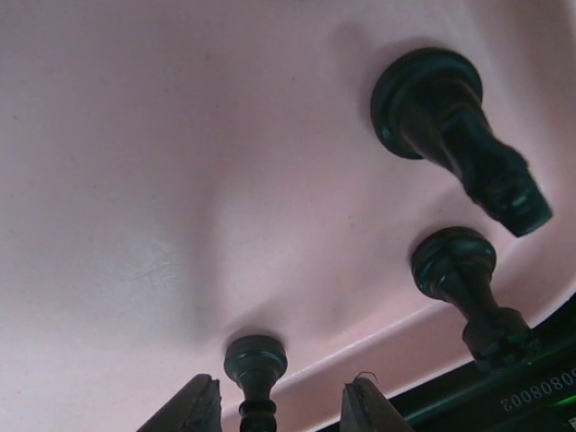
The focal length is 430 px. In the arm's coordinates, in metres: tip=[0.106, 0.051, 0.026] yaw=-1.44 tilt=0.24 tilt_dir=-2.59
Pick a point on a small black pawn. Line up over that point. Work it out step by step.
Small black pawn: at (255, 358)
Going straight down, the gripper lands at: (282, 363)
Error right in the picture ≈ -0.007 m
Error up in the picture ≈ 0.001 m
Picture right, in the arm's axes = (cos(yaw), sin(yaw)) = (cos(-1.44), sin(-1.44)) = (0.130, -0.991)
Picture up, in the arm's axes = (-sin(yaw), cos(yaw)) = (0.991, 0.130)
Move = error right * picture right + error up * picture up = -0.007 * (0.130, -0.991) + 0.001 * (0.991, 0.130) = (0.000, 0.007) m
Target = tip + move = (0.106, 0.051) + (0.000, 0.007) = (0.106, 0.058) m
Length of the move = sqrt(0.000^2 + 0.007^2) = 0.007 m
Lined up before the move (within 0.02 m)? 0.007 < 0.02, so yes
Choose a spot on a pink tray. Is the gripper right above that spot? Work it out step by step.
Pink tray: at (166, 178)
Going straight down, the gripper lands at: (282, 363)
Error right in the picture ≈ -0.021 m
Error up in the picture ≈ 0.047 m
Picture right, in the arm's axes = (cos(yaw), sin(yaw)) = (cos(-1.44), sin(-1.44)) = (0.130, -0.991)
Picture up, in the arm's axes = (-sin(yaw), cos(yaw)) = (0.991, 0.130)
Move = error right * picture right + error up * picture up = -0.021 * (0.130, -0.991) + 0.047 * (0.991, 0.130) = (0.044, 0.027) m
Target = tip + move = (0.106, 0.051) + (0.044, 0.027) = (0.150, 0.078) m
Length of the move = sqrt(0.044^2 + 0.027^2) = 0.052 m
Lined up (within 0.02 m)? 0.052 >= 0.02, so no
